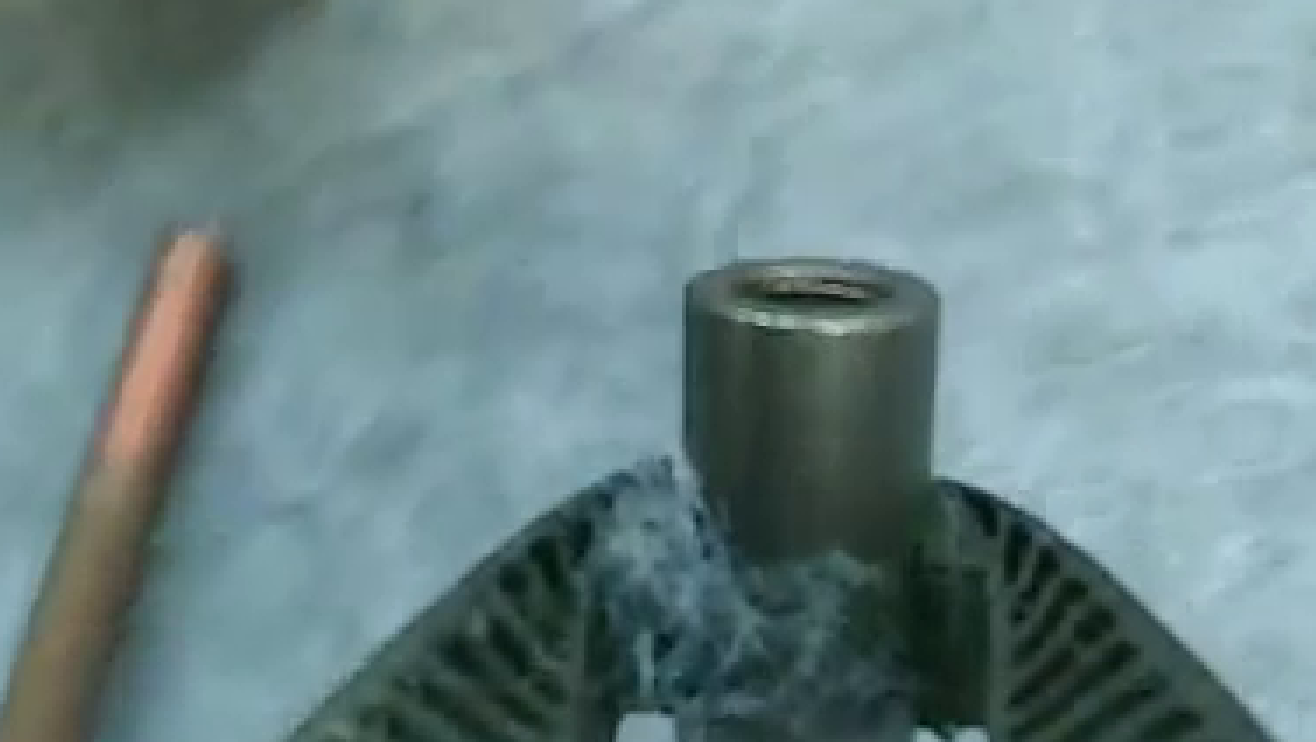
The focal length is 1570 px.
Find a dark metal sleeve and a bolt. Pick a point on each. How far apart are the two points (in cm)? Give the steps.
Dark metal sleeve: pixel (810, 418), depth ≈ 10.5 cm
Bolt: pixel (85, 582), depth ≈ 17.3 cm
Difference in the image plane ≈ 8.7 cm
Depth difference = 17.3 - 10.5 = 6.8 cm
Total distance = √(difference in the image plane² + depth difference²) = √(8.7² + 6.8²) = 11.0 cm
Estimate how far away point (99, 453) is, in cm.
17.7
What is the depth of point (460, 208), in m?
0.184
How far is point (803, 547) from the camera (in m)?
0.106
